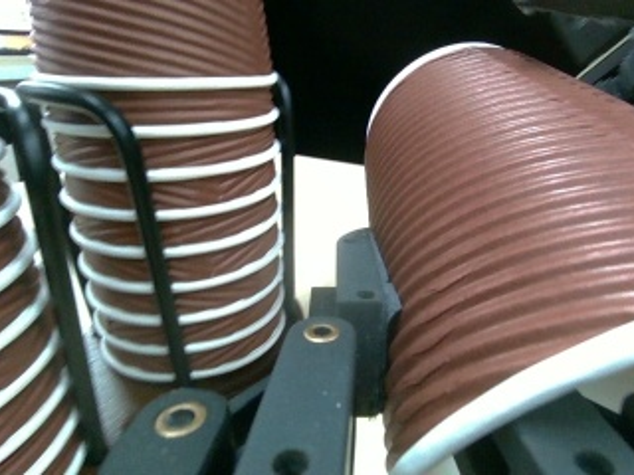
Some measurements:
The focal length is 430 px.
Query: If you stretched a string from the spot at pixel (195, 367) straight to the spot at pixel (149, 424), how long would it be? In cm, please. No need to be exact. Just the number.
Result: 13
Query: If you stretched a string from the spot at pixel (436, 220) straight to the spot at pixel (244, 260), how long would it be? In cm, please. No need to be exact. Just the number.
Result: 11
Query: If you stretched a string from the spot at pixel (104, 432) straight to the spot at pixel (149, 40), how long would it be? In cm, please. No need to be exact. Just the number.
Result: 13
Query: What's the distance to the spot at pixel (535, 107) from the camera position? In cm, please. No need to be exact. Just the number.
Result: 9
Query: quick check: the spot at pixel (104, 432) or the spot at pixel (436, 220) closer to cam?
Result: spot at pixel (436, 220)
Query: Which is nearer to us in this shot, the spot at pixel (195, 367) or the spot at pixel (149, 424)?
Result: spot at pixel (149, 424)
Query: How far from the camera would you say the spot at pixel (244, 260) is? In cm, please. No need to be exact. Just the number.
Result: 17
